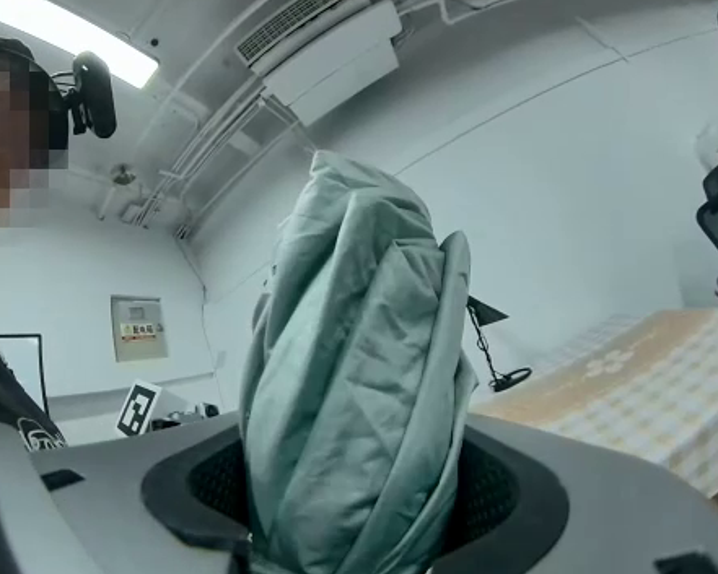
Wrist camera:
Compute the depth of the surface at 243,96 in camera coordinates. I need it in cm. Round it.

~149 centimetres

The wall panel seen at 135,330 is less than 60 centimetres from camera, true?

no

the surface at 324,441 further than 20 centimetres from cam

no

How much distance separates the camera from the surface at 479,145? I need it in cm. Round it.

~138 centimetres

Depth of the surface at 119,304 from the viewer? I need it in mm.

~1514 millimetres

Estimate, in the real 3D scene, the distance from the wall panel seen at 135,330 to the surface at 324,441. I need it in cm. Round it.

~237 centimetres

